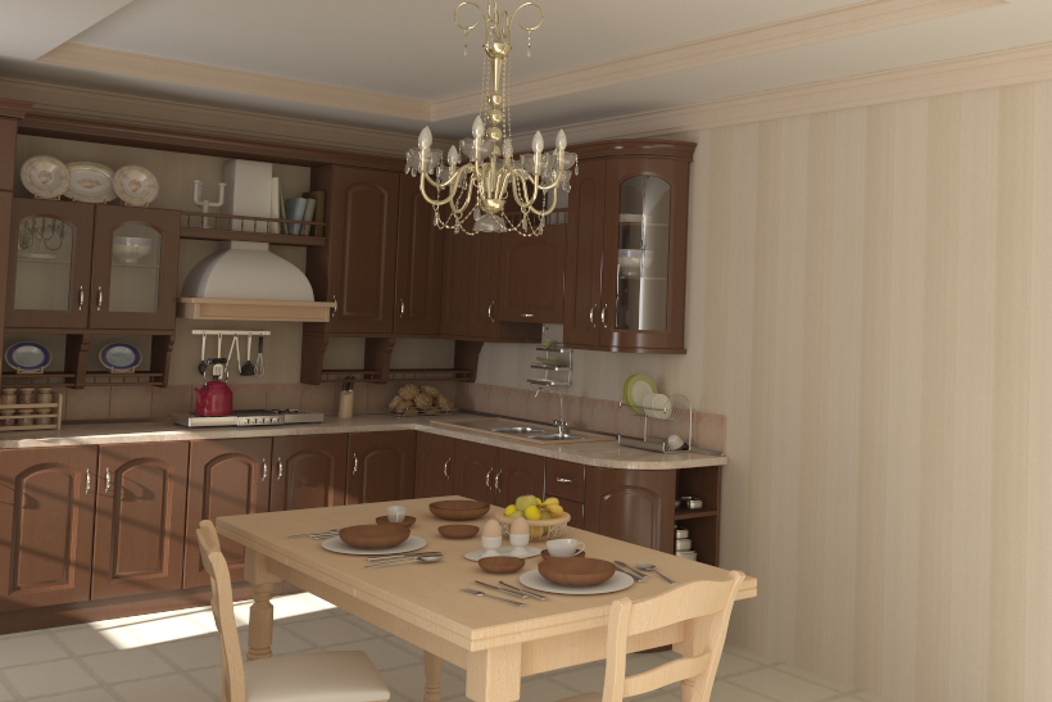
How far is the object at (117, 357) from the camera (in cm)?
566.3
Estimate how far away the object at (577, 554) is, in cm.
320.7
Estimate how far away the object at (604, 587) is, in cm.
296.8
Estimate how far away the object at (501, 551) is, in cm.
326.5
